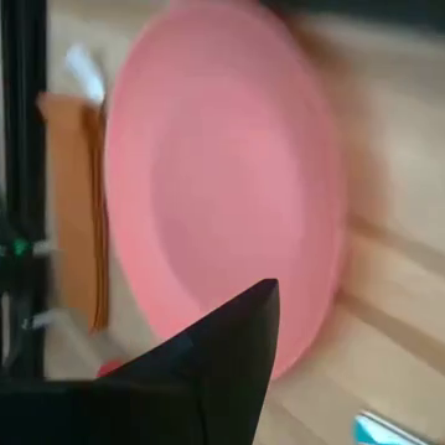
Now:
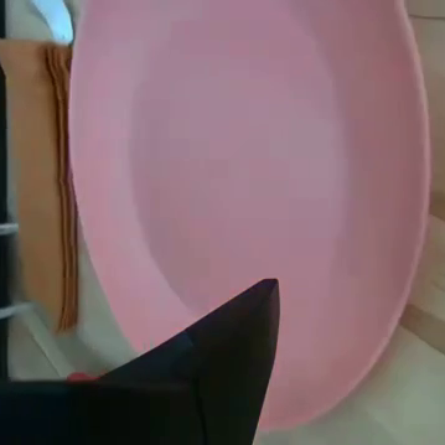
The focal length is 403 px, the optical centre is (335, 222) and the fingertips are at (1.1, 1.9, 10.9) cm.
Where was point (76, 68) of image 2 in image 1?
[110, 127]
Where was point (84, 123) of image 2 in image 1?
[119, 167]
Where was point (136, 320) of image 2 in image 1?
[161, 317]
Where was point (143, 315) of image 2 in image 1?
[166, 313]
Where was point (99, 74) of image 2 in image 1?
[131, 130]
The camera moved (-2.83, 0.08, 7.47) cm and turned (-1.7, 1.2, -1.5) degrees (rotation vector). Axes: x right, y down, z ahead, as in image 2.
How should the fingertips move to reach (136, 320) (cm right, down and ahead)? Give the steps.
Same point in image 1: (161, 317)
Lens distortion: small, but the parallax is too slight for a reliable depth
Depth ~ 25.5 cm
Right of the camera = (x - centre x) * depth / focal length = (136 - 335) * 25.5 / 403 = -12.6 cm
Down from the camera = (y - centre y) * depth / focal length = (320 - 222) * 25.5 / 403 = 6.2 cm
Offset = (right, down, depth) - fingertips = (-12.6, 6.2, 25.5) - (1.1, 1.9, 10.9) = (-13.7, 4.3, 14.6) cm
Would closing now pinch that exact spot? no
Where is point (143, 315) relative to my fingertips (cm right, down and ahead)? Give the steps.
Same point in image 1: (166, 313)
Lens distortion: small, but the parallax is too slight for a reliable depth
Depth ~ 25.3 cm
Right of the camera ~ -12.2 cm
Down from the camera ~ 5.9 cm
Offset = (right, down, depth) - fingertips = (-12.2, 5.9, 25.3) - (1.1, 1.9, 10.9) = (-13.3, 4.0, 14.4) cm
Would closing now pinch that exact spot? no
